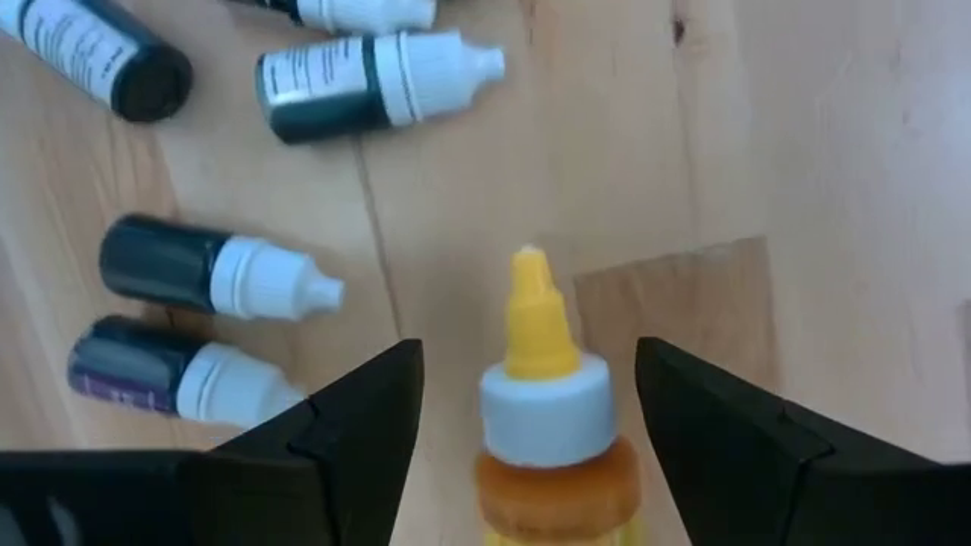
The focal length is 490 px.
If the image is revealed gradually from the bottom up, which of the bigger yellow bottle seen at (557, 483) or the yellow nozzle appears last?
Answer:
the yellow nozzle
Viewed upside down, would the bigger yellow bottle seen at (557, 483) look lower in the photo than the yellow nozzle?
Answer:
no
